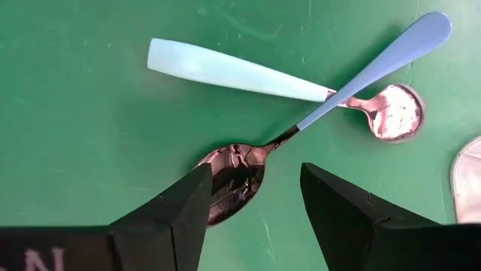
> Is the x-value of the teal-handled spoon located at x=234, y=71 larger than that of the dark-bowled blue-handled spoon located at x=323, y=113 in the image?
no
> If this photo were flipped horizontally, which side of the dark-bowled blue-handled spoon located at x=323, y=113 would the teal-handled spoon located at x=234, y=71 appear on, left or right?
right
